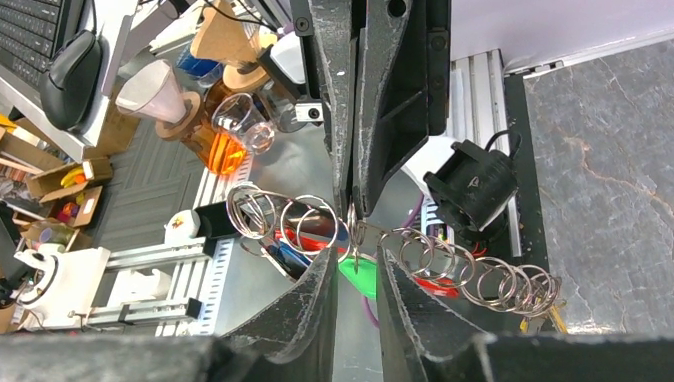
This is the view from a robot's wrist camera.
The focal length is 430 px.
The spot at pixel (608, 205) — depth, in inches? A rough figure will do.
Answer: Looks like 19 in.
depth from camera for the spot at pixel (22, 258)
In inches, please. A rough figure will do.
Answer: Maybe 30 in.
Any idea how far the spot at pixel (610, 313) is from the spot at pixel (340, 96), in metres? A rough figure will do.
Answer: Looks like 0.43 m.
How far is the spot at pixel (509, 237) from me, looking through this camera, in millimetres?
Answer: 527 mm from the camera.
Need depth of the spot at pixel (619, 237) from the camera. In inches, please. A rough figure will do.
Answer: 18 in.
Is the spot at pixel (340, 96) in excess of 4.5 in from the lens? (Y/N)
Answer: Y.
